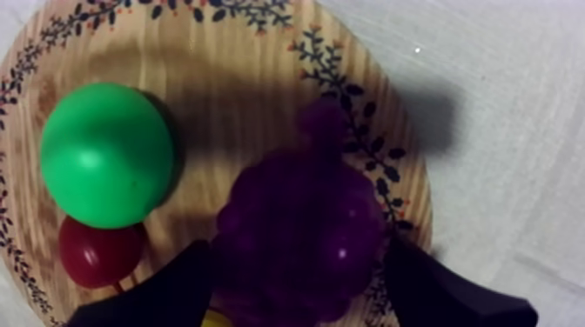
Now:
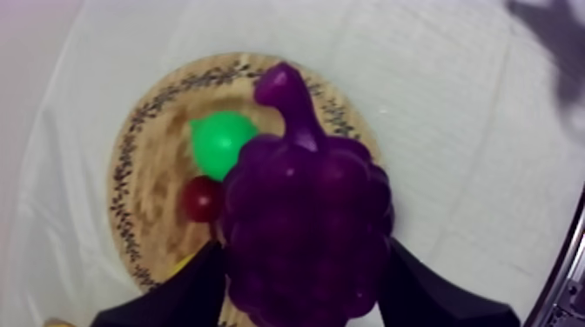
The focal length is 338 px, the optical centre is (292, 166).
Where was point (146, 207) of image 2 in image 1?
[38, 240]
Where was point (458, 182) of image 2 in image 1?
[539, 180]
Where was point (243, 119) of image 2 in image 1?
[121, 99]
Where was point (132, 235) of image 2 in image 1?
[33, 280]
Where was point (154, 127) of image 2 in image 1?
[18, 120]
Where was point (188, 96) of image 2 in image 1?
[53, 59]
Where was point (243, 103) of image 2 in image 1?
[138, 54]
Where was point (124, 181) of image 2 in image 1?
[3, 206]
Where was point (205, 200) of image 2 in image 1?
[89, 255]
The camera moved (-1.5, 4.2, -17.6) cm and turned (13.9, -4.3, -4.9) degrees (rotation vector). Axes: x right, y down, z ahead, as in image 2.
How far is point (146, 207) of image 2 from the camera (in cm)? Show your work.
Match in image 1: (38, 240)
Lens distortion: too large to triangulate
Estimated depth ≈ 37.3 cm
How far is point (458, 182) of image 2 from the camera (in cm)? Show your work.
Match in image 1: (539, 180)
Lens distortion: too large to triangulate
Estimated depth ≈ 31.8 cm
